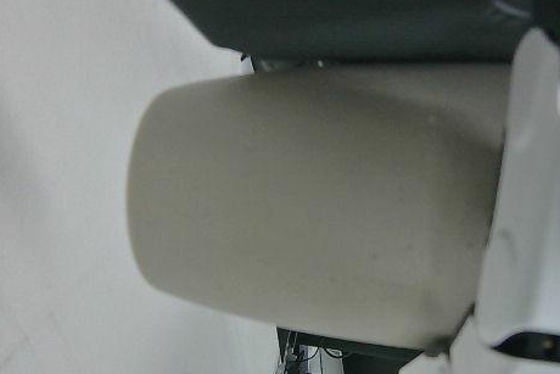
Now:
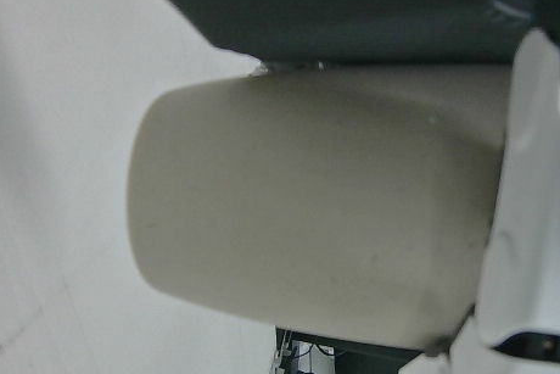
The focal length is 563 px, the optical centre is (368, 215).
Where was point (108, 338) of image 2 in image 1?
[100, 359]
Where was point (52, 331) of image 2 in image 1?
[40, 358]
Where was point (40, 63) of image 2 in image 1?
[10, 100]
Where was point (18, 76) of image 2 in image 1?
out of view
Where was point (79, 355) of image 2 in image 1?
out of view
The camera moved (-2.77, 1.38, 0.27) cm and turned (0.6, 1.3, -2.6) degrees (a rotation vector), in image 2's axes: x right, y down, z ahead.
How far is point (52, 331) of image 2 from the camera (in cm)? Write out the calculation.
Match in image 1: (40, 358)
Lens distortion: small
With the camera's turn undone = (40, 358) rotated by (-0.6, -1.3, 2.6) degrees = (15, 351)
Shift in x = 15 - 52 = -37 px
Pixels from centre = 15 - 368 = -353 px
Depth = (focal length · move right - pixels from centre · move ahead) / shift = (563 · (-2.77) - (-353) · 0.27) / (-37) = (-1559.51 - (-95.31)) / (-37) = -1464.2 / (-37) = 39.6 cm
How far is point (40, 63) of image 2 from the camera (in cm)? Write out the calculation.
Match in image 1: (10, 100)
Lens distortion: small
With the camera's turn undone = (10, 100) rotated by (-0.6, -1.3, 2.6) degrees = (-2, 88)
Shift in x = -2 - 40 = -42 px
Pixels from centre = -2 - 368 = -370 px
Depth = (focal length · move right - pixels from centre · move ahead) / shift = (563 · (-2.77) - (-370) · 0.27) / (-42) = (-1559.51 - (-99.9)) / (-42) = -1459.61 / (-42) = 34.8 cm
